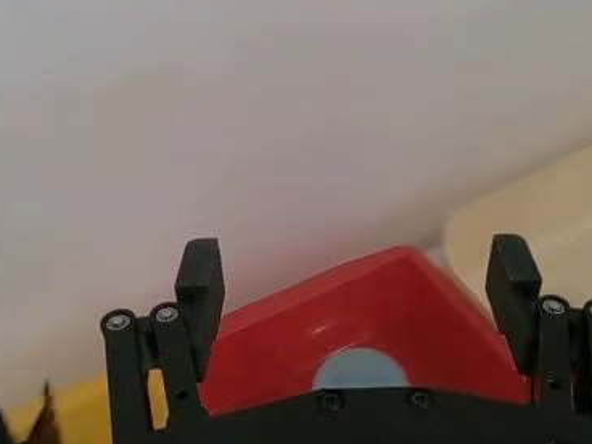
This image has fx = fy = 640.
[request] Is the point at [44, 42] more in the foreground than the point at [534, 74]? Return a boolean.
[reply] true
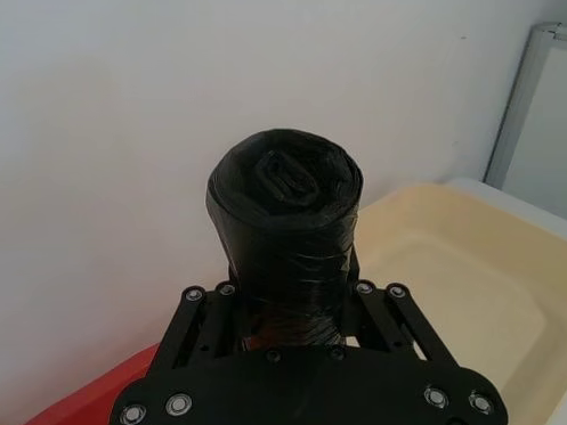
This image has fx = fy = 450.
[request] Is the point at [31, 120] more in the foreground than the point at [26, 315]? Return a boolean.
[reply] true
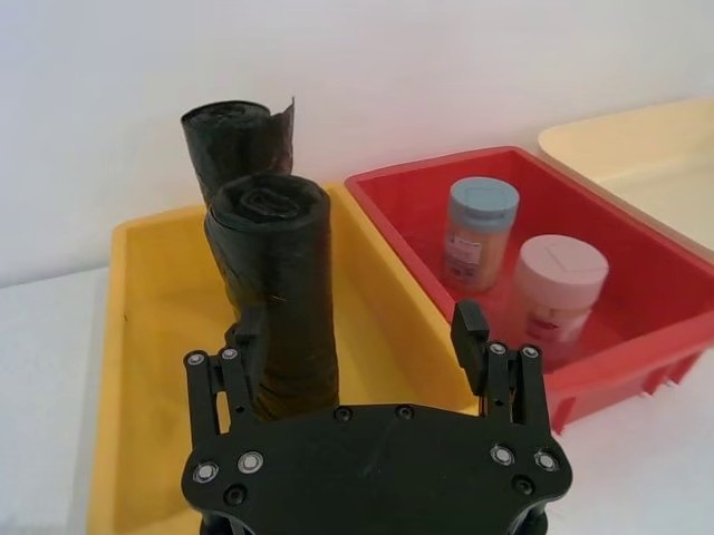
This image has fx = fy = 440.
[request] Is the point at [38, 125] more in the foreground than the point at [675, 59]? Return a boolean.
[reply] true
